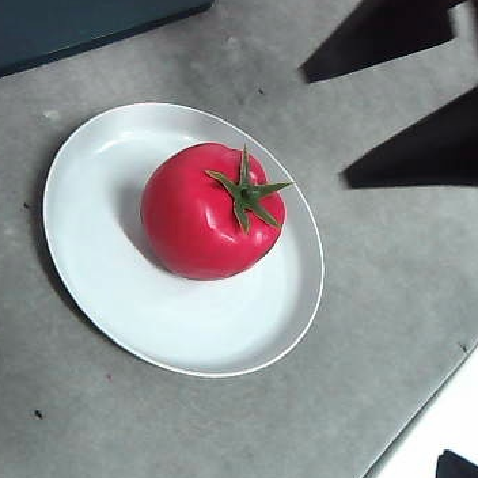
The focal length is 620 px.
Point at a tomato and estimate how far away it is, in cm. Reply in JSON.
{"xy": [209, 209], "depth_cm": 33.5}
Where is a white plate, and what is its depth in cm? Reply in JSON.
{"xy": [228, 327], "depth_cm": 38.7}
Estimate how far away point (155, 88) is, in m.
0.434
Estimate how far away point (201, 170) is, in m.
0.338
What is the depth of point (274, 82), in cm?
48.8
